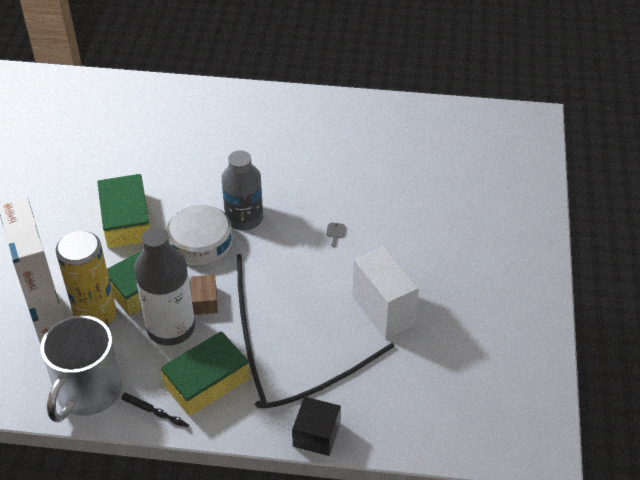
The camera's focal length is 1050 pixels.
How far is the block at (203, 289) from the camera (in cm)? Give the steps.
Real size: about 4.9 cm
Edge pixels: (202, 275), (205, 313)
Size in pixels = sqrt((205 - 202)^2 + (313 - 275)^2) = 38 px
Distance = focal length * real size / size in pixels = 1050 * 4.9 / 38 = 135.4 cm
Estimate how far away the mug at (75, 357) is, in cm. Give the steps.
Real size: about 11.4 cm
Edge pixels: (67, 318), (88, 414)
Size in pixels = sqrt((88 - 67)^2 + (414 - 318)^2) = 98 px
Distance = focal length * real size / size in pixels = 1050 * 11.4 / 98 = 122.1 cm
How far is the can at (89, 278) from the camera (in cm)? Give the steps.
Real size: about 5.0 cm
Edge pixels: (65, 284), (107, 274)
Size in pixels = sqrt((107 - 65)^2 + (284 - 274)^2) = 43 px
Distance = focal length * real size / size in pixels = 1050 * 5.0 / 43 = 122.1 cm
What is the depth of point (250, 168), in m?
1.362
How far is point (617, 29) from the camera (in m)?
2.795
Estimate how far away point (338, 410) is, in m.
1.186
